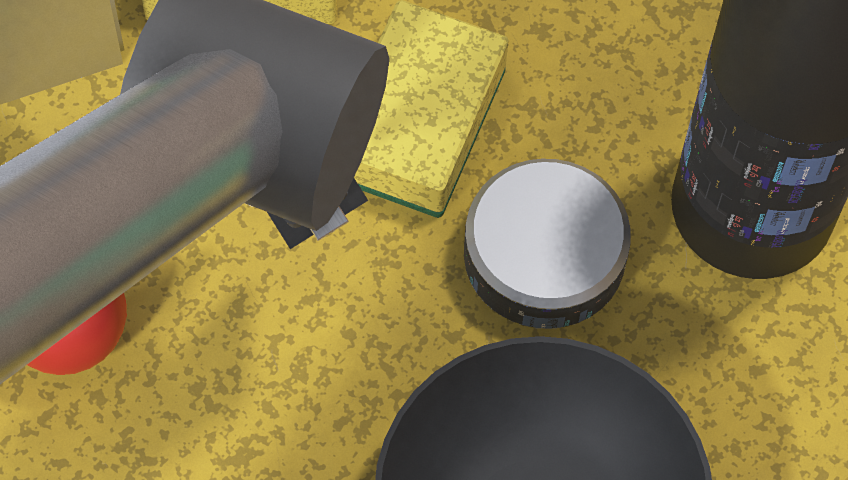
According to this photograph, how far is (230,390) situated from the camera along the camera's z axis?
114.4 cm

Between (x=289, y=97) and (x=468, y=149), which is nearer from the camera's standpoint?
(x=289, y=97)

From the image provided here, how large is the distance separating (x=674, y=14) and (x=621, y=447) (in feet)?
0.861

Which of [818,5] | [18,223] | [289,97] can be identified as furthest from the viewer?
[818,5]

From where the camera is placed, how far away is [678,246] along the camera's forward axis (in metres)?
1.183

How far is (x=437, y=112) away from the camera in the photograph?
3.848ft

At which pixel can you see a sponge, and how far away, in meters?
(430, 106), 1.174 meters

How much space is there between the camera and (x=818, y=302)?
1.171 m

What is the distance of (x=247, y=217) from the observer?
3.888 ft

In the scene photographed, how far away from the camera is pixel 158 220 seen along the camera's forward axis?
737mm

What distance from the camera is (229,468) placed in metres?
1.126

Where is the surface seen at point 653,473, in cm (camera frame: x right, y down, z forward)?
(11.4, 11.6, 110.9)

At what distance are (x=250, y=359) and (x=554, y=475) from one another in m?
0.167

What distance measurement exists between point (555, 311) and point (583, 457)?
75mm

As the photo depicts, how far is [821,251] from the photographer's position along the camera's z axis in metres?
1.183

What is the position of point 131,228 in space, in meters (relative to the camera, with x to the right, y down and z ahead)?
(-0.094, -0.004, 0.723)

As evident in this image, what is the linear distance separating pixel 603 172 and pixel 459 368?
0.527 feet

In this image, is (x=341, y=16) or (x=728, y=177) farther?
(x=341, y=16)
